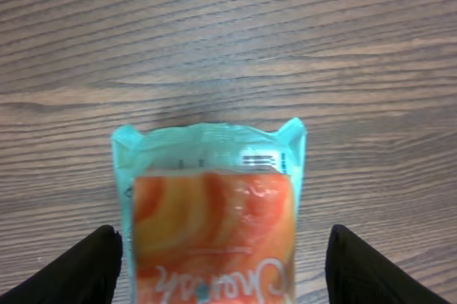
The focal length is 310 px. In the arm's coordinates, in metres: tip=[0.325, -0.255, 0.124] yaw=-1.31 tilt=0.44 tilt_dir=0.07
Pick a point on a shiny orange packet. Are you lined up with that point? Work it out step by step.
Shiny orange packet: at (214, 218)
Spot straight below the gripper: (215, 243)
Error right in the picture ≈ -0.001 m
Error up in the picture ≈ 0.008 m
Picture right, in the arm's axes = (cos(yaw), sin(yaw)) = (cos(-1.31), sin(-1.31)) = (0.258, -0.966)
Picture up, in the arm's axes = (-sin(yaw), cos(yaw)) = (0.966, 0.258)
Move = error right · picture right + error up · picture up = -0.001 · (0.258, -0.966) + 0.008 · (0.966, 0.258) = (0.007, 0.003) m
Goal = tip + move = (0.325, -0.255) + (0.007, 0.003) = (0.332, -0.252) m
Distance to move = √(0.007² + 0.003²) = 0.008 m
Lined up (within 0.02 m)? 0.008 < 0.02, so yes
